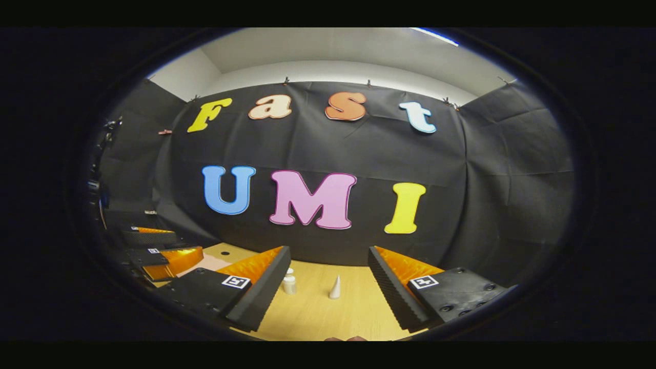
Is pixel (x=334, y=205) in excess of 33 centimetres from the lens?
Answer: yep
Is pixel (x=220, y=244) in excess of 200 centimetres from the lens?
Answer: nope
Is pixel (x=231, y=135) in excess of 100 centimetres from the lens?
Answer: nope
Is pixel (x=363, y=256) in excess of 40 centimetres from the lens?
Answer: yep
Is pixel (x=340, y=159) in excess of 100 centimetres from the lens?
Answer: nope
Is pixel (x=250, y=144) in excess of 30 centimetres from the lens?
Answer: yep
